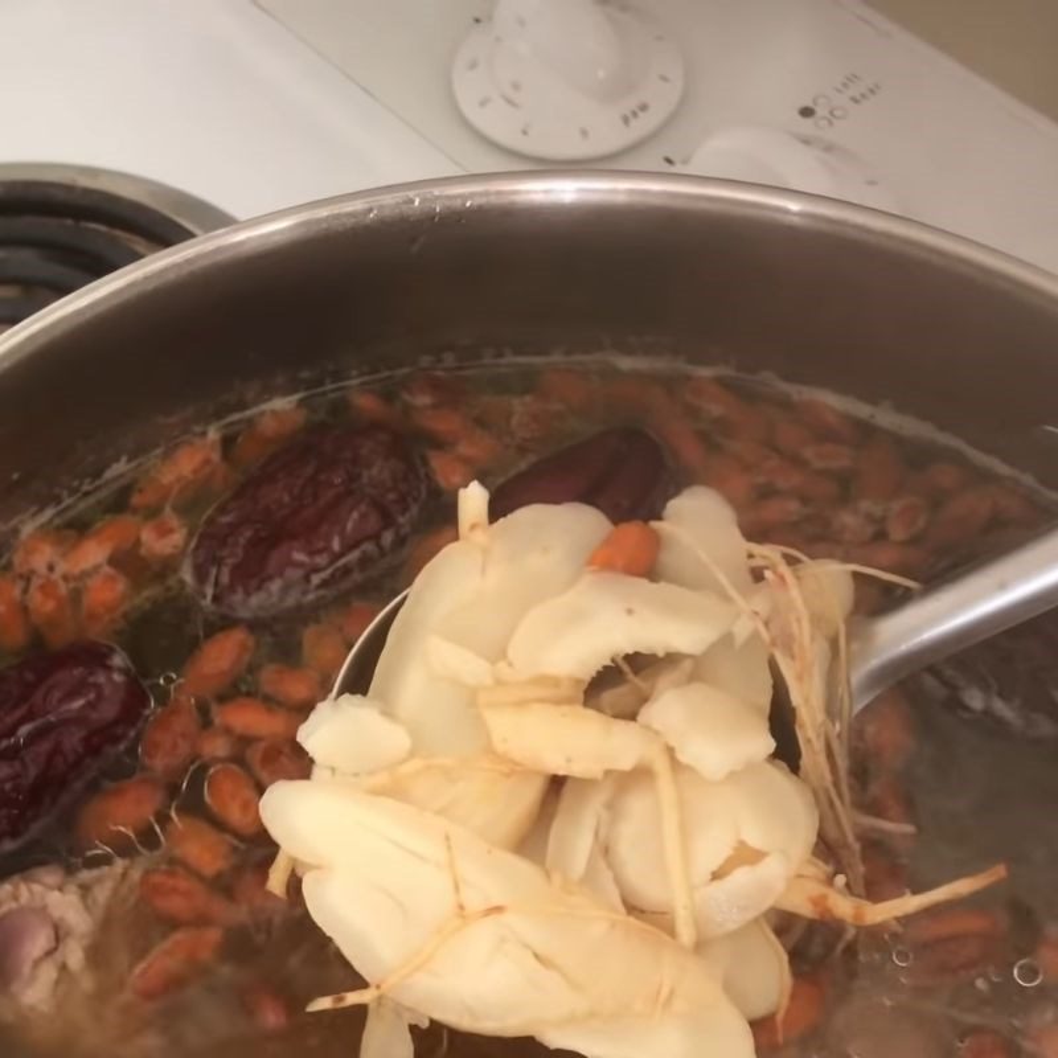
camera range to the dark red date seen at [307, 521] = 32 centimeters.
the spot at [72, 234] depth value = 33 centimeters.
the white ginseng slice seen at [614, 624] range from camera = 28 centimeters.
